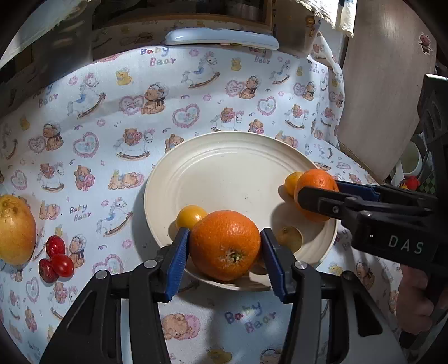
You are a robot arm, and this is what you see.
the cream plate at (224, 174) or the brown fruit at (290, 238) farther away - The cream plate.
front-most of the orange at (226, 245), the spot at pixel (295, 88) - The orange at (226, 245).
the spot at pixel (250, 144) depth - 228 mm.
